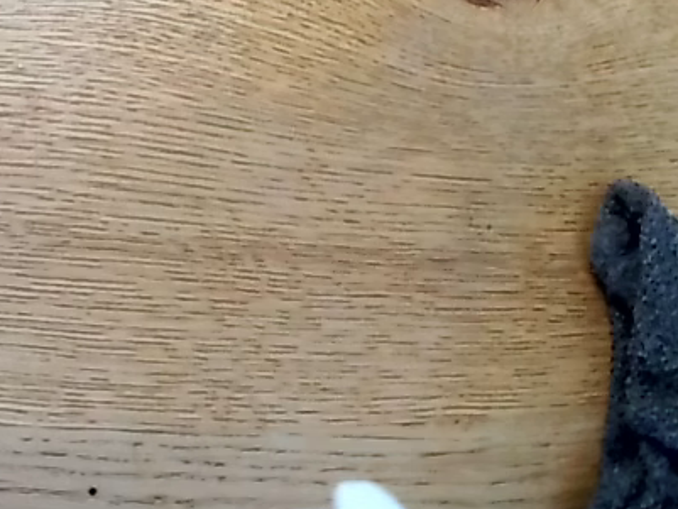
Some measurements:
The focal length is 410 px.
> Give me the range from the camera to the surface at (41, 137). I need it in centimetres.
about 10.1 centimetres
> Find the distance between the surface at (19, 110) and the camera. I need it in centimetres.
about 10.1 centimetres
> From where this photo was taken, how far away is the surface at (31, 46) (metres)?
about 0.104 metres
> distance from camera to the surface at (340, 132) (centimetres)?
about 12.1 centimetres
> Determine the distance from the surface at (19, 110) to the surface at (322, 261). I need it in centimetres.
about 9.1 centimetres
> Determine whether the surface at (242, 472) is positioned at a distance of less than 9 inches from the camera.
yes
